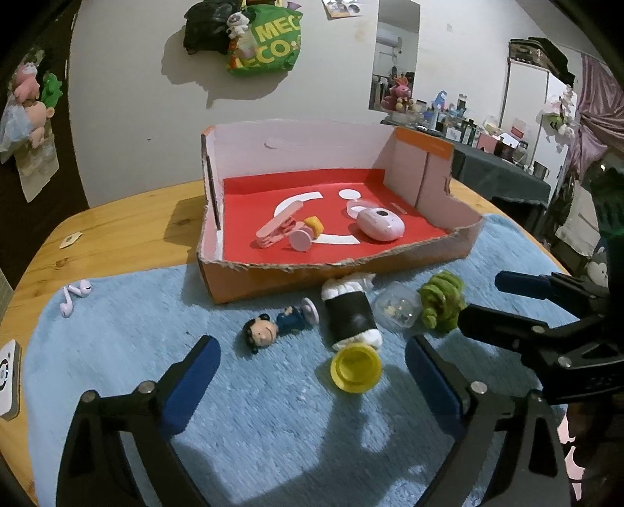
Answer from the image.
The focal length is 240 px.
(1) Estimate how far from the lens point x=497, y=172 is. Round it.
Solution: Maybe 80 cm.
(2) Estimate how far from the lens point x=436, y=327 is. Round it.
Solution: Maybe 17 cm.
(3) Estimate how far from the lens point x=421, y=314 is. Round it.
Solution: Maybe 18 cm.
